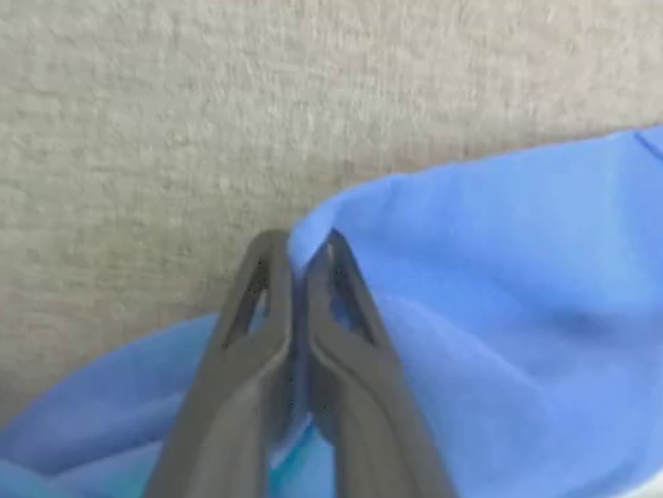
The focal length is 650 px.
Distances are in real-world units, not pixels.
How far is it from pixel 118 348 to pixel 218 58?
0.055 metres

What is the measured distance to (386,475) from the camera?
2.62 inches

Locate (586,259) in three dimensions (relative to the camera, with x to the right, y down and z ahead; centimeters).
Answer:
(5.2, 0.2, 13.9)

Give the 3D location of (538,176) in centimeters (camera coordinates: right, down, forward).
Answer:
(4.2, -1.5, 13.4)

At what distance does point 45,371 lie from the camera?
0.108m

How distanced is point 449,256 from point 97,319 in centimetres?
6.6

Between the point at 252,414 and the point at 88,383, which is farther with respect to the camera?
the point at 88,383

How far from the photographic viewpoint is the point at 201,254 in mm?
116

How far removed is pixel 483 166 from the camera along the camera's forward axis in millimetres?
129

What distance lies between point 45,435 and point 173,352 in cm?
2.4

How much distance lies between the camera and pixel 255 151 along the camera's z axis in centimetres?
11.9

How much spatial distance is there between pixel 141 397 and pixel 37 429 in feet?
0.057

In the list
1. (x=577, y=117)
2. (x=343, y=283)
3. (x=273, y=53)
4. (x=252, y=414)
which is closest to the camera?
(x=252, y=414)

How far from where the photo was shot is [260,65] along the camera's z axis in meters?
0.119

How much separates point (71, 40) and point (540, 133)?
95mm

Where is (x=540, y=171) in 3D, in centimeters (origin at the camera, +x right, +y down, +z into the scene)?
(4.2, -1.6, 13.4)

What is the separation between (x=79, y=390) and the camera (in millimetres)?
106

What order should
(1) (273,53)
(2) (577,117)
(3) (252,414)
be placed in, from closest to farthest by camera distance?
1. (3) (252,414)
2. (1) (273,53)
3. (2) (577,117)

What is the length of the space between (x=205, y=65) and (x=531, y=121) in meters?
0.068

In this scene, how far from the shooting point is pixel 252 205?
0.118 metres

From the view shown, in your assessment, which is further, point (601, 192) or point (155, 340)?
point (601, 192)

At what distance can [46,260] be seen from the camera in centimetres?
10.7

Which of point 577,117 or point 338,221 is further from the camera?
point 577,117
